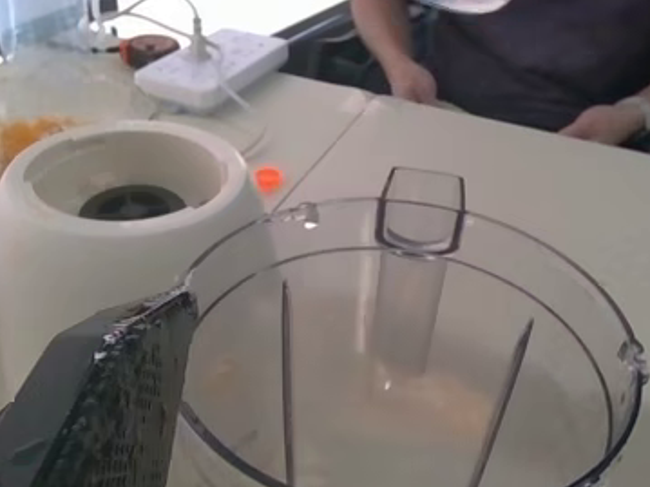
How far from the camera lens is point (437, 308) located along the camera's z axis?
254mm

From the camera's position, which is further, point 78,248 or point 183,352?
point 78,248

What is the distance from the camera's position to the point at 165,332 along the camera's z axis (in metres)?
0.088

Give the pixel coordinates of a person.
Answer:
(562, 24)

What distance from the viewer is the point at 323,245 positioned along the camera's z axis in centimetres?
24.6

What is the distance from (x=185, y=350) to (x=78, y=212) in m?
0.231

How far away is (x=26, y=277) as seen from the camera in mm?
281

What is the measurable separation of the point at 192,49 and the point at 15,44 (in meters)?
0.167

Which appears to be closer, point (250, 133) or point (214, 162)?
point (214, 162)

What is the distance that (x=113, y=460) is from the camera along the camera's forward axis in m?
0.070

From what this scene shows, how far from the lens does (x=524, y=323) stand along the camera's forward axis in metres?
0.229

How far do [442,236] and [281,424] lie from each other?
10.3 centimetres

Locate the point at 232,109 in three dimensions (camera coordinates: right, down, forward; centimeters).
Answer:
(-9.1, -13.2, 71.7)

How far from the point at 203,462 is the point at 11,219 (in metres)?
0.163

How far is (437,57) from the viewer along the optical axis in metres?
1.065

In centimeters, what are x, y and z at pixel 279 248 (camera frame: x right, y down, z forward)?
(-1.5, 0.2, 23.8)

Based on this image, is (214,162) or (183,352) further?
(214,162)

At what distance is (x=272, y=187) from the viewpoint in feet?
1.967
